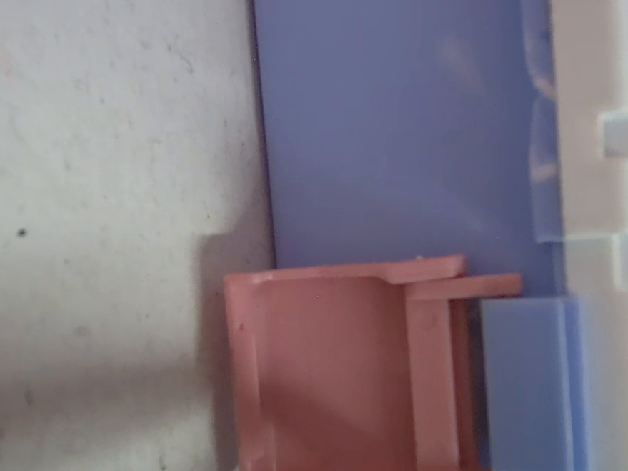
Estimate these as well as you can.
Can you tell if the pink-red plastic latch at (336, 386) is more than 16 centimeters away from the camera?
No
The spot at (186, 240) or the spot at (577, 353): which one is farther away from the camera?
The spot at (186, 240)
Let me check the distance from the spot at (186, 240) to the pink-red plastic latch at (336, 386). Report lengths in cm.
4.4 centimeters
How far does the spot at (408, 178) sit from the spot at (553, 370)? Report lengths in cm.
4.6 centimeters
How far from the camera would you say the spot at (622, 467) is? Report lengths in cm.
8.0 centimeters
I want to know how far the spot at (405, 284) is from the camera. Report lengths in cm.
9.6 centimeters
